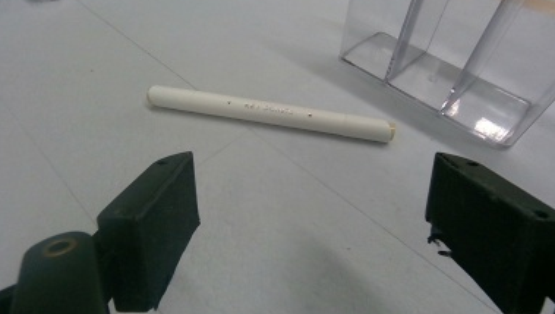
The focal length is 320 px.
Prompt: Which has the larger distance to the camera, the white marker at 270,113 or the surface at 378,219?
1: the white marker at 270,113 2: the surface at 378,219
Response: 1

Prompt: Could you estimate how much farther the surface at 73,53 is from the camera than the surface at 488,87?
1: 25.4 cm 2: 50.1 cm 3: 6.5 cm 4: 12.9 cm
Response: 3

Prompt: How long would a straight line from the white marker at 270,113 to the surface at 73,53 be?
1: 16.2 cm 2: 33.0 cm 3: 67.3 cm
Response: 1

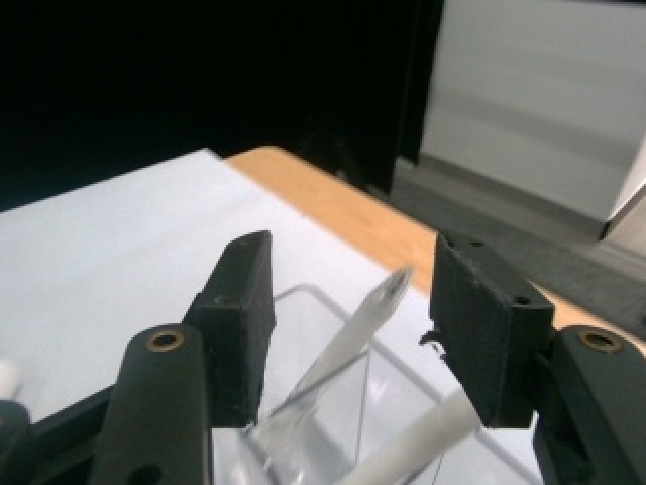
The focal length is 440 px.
Prompt: Which has the larger distance to the camera, the surface at 459,322 or the surface at 162,178?
1: the surface at 459,322 2: the surface at 162,178
Response: 2

Prompt: Could you estimate how much farther the surface at 576,152 is from the camera than the surface at 632,320?
1: 24.0 cm 2: 37.0 cm 3: 57.1 cm
Response: 1

Prompt: How long would a straight line from the surface at 576,152 to the surface at 59,53 be?
1: 30.7 cm 2: 311.5 cm 3: 143.9 cm 4: 66.5 cm
Response: 3

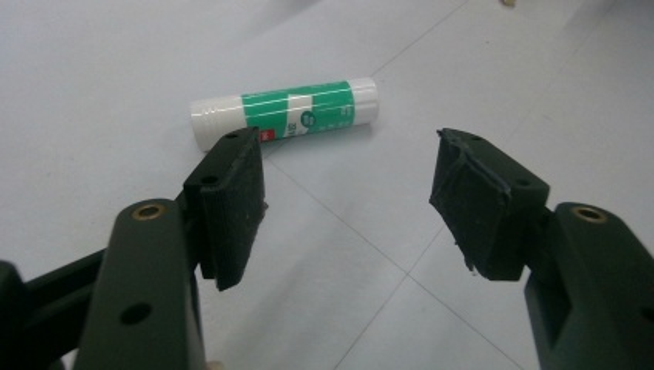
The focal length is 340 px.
Prompt: Which has the larger distance to the camera, the surface at 239,312 or the green-and-white glue stick at 286,111?
1: the green-and-white glue stick at 286,111 2: the surface at 239,312
Response: 1

Prompt: Could you estimate how much farther the surface at 323,174 is from the camera than the surface at 261,298?
1: 1.5 cm 2: 3.4 cm 3: 2.3 cm 4: 5.1 cm
Response: 2

Prompt: How long would a straight line from the surface at 349,107 to the surface at 560,290 be?
1: 7.4 cm 2: 12.8 cm 3: 22.1 cm
Response: 2

